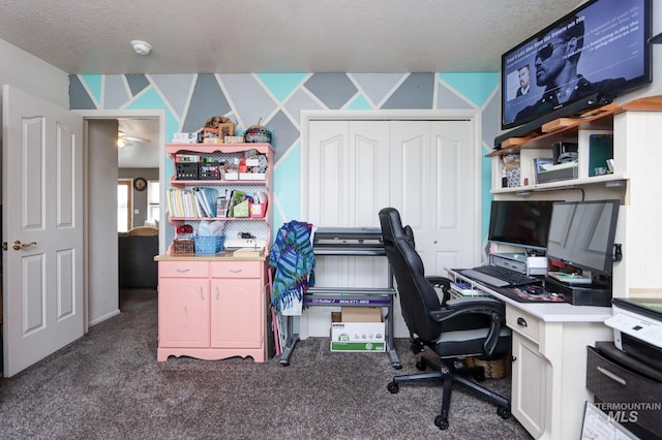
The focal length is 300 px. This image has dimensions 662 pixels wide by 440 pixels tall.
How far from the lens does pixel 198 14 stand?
1982 mm

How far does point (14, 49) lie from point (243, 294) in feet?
8.73

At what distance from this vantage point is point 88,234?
10.0ft

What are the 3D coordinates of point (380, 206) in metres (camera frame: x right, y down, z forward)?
(0.46, -0.13, 2.86)

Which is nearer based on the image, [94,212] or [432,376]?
[432,376]

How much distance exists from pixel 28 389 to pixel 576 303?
3.30 meters

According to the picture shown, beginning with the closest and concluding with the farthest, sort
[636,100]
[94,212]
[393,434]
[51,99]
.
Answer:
[636,100] → [393,434] → [51,99] → [94,212]

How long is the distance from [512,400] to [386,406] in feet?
2.30

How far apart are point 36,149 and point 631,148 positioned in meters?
3.75

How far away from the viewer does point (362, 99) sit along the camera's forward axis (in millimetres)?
2803

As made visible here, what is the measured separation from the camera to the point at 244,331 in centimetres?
234

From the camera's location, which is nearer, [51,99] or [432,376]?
[432,376]

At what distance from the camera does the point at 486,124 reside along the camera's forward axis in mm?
2783

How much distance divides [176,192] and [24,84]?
1.50 metres

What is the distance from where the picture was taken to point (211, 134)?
8.45ft

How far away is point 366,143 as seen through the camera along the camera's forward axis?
2.86m

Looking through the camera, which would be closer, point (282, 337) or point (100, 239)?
point (282, 337)

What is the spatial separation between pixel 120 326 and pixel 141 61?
253 centimetres

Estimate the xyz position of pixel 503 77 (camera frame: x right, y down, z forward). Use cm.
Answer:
(128, -105, 224)

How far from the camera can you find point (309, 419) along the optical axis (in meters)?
1.70

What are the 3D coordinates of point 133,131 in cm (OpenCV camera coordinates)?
(-327, -147, 501)

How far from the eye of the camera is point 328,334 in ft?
9.37

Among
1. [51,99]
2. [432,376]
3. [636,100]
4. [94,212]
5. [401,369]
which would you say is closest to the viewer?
[636,100]
